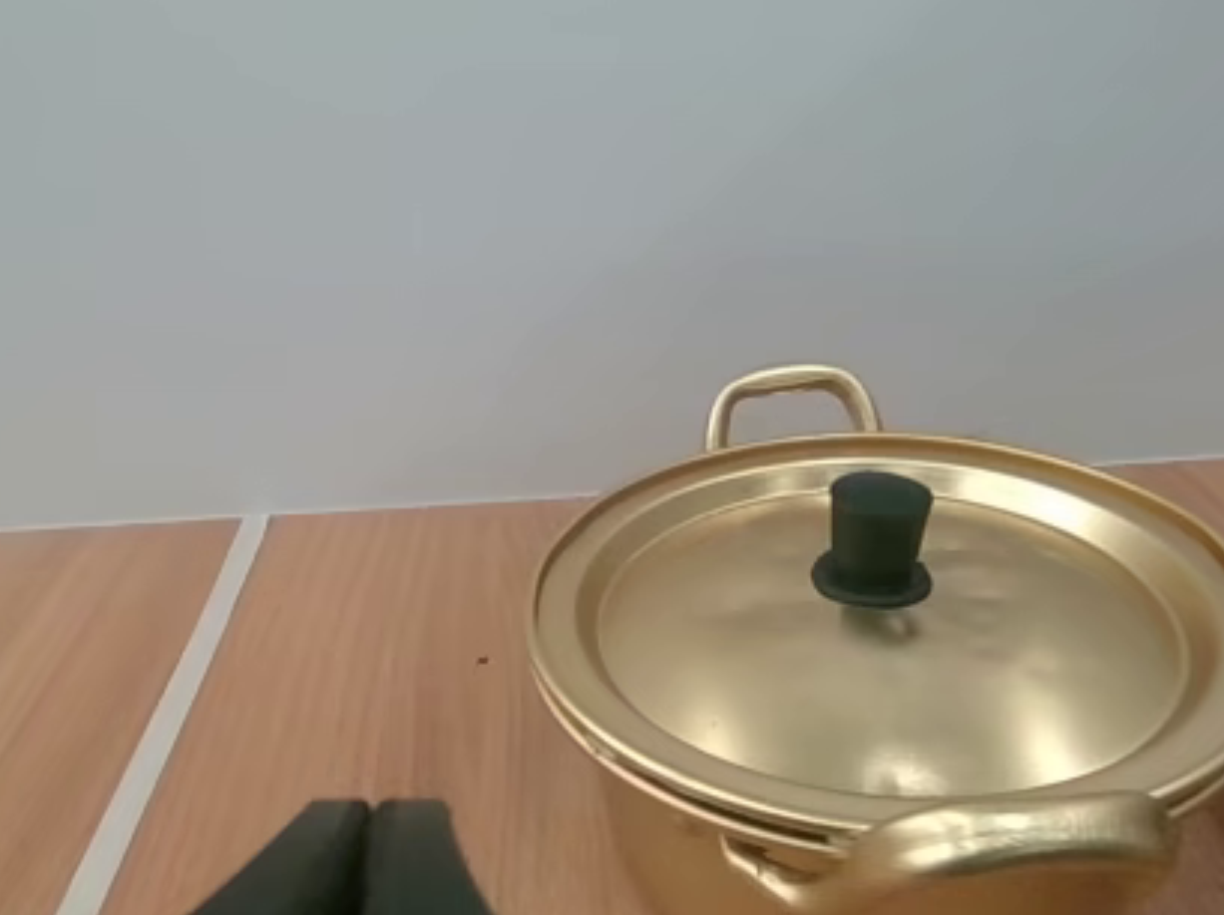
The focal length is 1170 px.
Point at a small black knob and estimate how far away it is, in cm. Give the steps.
Pixel: (881, 509)
Opposite edges: (867, 604), (886, 474)
Size in pixels = √((886 − 867)² + (604 − 474)²) = 131 px
Real size ≈ 3.1 cm
Distance = focal length × real size ÷ size in pixels = 1170 × 3.1 ÷ 131 = 27.7 cm
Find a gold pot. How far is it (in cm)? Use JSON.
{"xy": [902, 689], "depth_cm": 24.7}
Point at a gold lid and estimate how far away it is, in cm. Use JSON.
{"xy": [1093, 650], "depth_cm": 25.3}
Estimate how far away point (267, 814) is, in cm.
34.2
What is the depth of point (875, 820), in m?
0.21
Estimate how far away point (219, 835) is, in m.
0.34
